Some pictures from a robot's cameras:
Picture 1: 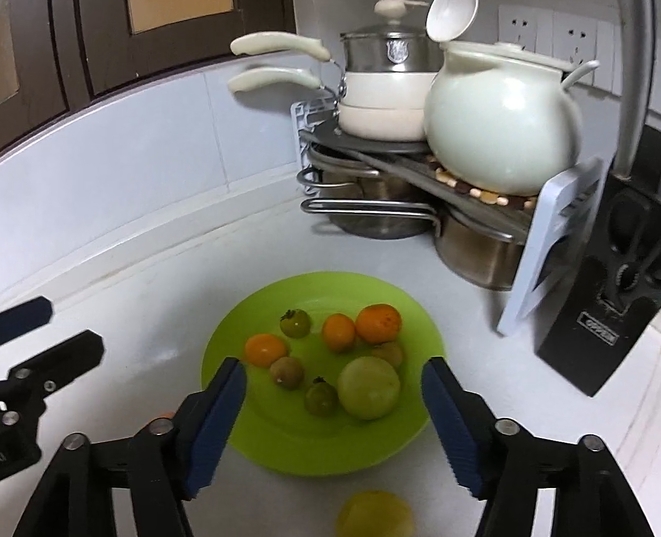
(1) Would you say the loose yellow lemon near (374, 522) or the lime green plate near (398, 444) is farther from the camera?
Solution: lime green plate
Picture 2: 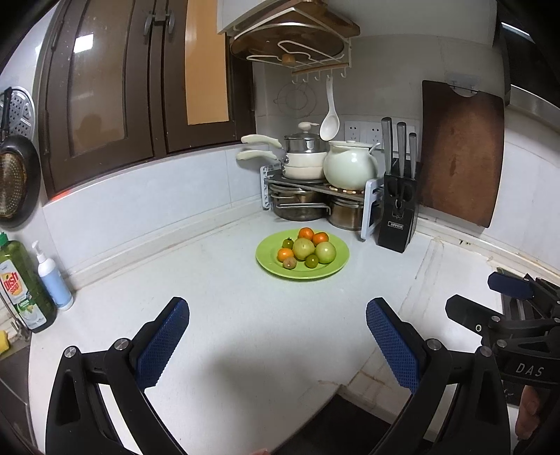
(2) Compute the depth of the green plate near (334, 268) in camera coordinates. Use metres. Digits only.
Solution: 0.437
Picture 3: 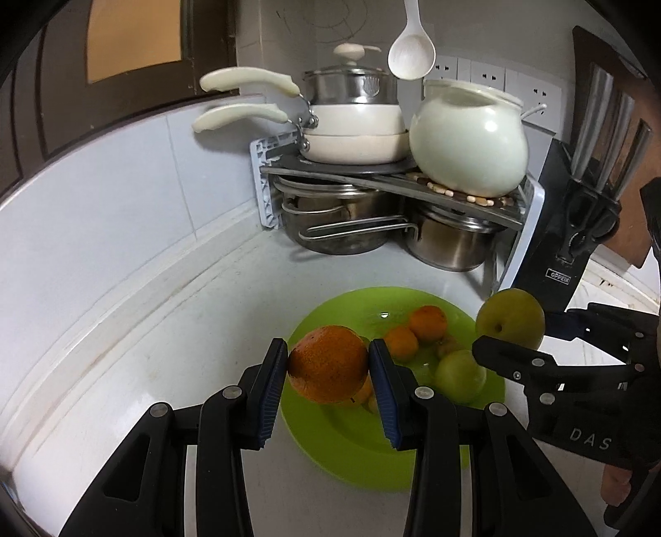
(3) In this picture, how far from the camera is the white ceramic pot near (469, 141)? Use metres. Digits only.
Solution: 0.196
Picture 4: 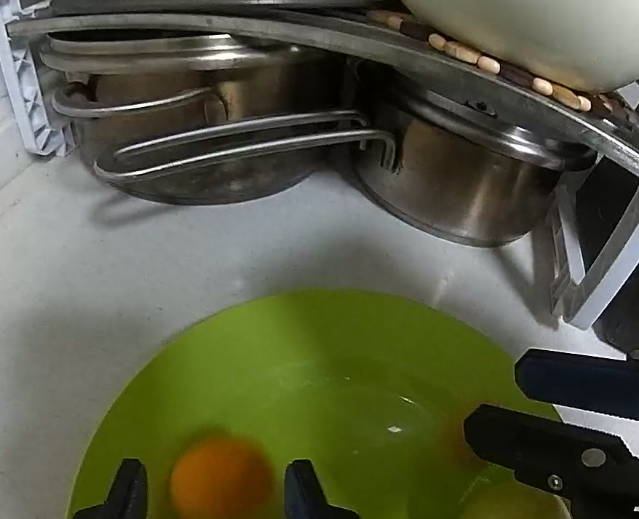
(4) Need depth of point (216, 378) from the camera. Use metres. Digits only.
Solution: 0.177
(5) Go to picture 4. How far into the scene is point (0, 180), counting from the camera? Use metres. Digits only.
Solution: 0.272
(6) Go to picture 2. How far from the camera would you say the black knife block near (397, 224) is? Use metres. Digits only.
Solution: 0.484
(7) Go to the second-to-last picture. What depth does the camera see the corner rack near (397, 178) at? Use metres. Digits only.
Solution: 0.289
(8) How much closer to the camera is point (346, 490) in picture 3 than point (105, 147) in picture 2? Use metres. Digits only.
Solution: 0.268
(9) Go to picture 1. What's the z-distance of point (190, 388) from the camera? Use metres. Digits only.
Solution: 0.276
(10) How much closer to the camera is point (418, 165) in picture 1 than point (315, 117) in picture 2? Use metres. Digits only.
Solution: 0.335
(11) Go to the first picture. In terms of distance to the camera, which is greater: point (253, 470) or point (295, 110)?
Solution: point (295, 110)
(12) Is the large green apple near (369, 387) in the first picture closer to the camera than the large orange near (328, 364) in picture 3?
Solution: no
